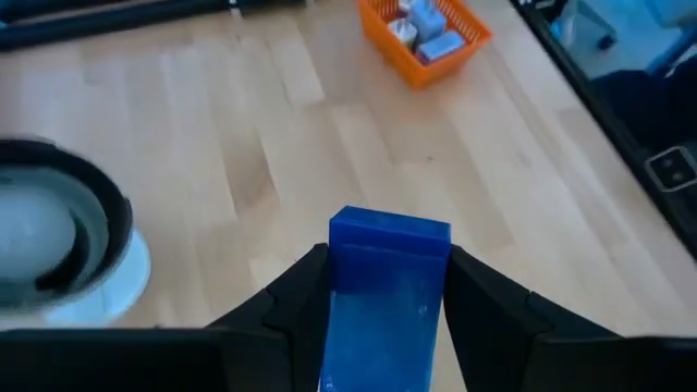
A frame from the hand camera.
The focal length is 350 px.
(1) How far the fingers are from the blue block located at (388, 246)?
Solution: Approx. 1.3 cm
